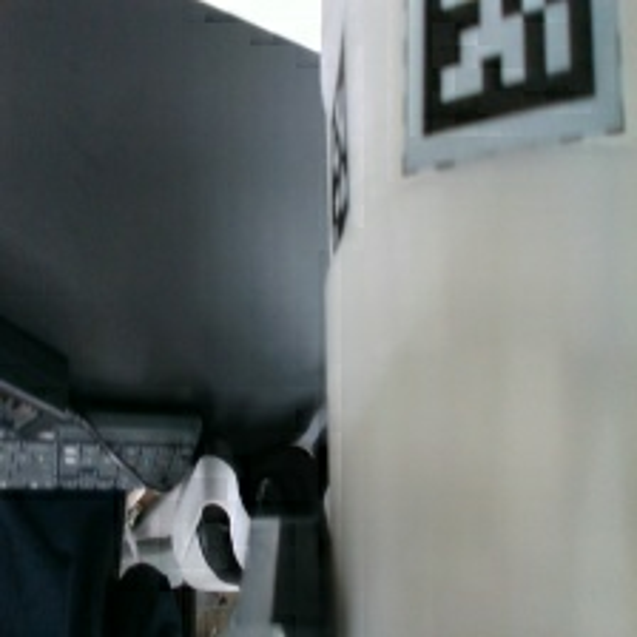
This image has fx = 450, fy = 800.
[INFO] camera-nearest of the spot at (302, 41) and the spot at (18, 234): spot at (302, 41)
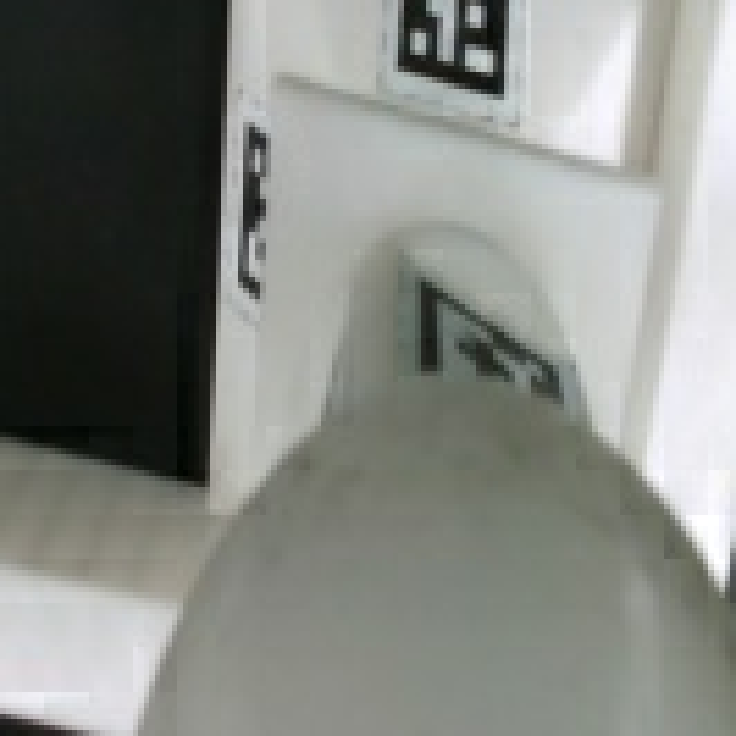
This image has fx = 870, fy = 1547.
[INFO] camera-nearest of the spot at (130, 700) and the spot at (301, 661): spot at (301, 661)
